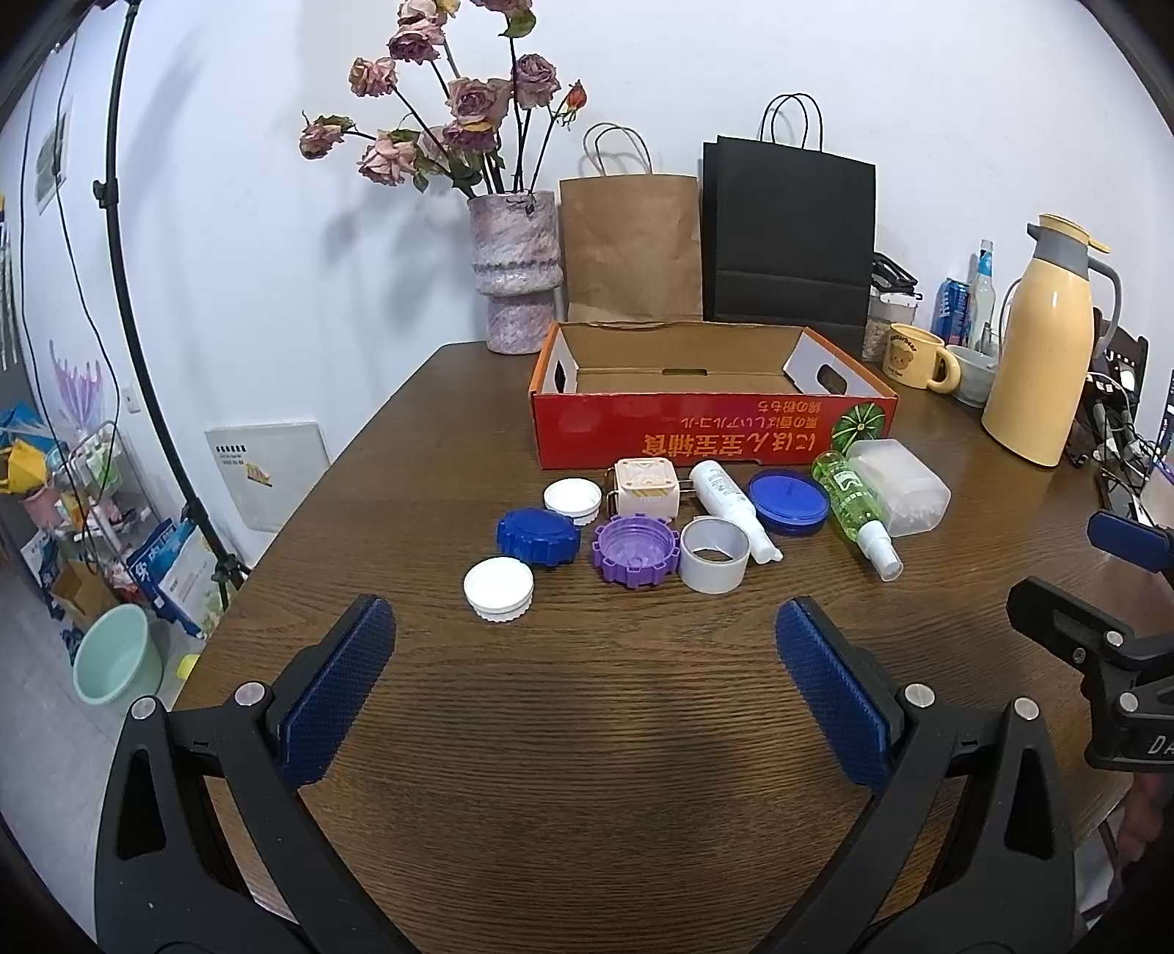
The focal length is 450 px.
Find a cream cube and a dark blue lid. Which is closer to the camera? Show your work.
Cream cube: pixel (646, 487), depth ≈ 30.3 cm
Dark blue lid: pixel (538, 536), depth ≈ 27.0 cm
Depths: 27.0 < 30.3
Closer to the camera: dark blue lid
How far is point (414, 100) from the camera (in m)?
0.513
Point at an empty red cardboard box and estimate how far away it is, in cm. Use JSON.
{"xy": [683, 437], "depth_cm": 36.0}
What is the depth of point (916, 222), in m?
0.563
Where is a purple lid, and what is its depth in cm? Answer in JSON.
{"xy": [633, 550], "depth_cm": 27.7}
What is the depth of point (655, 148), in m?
0.562
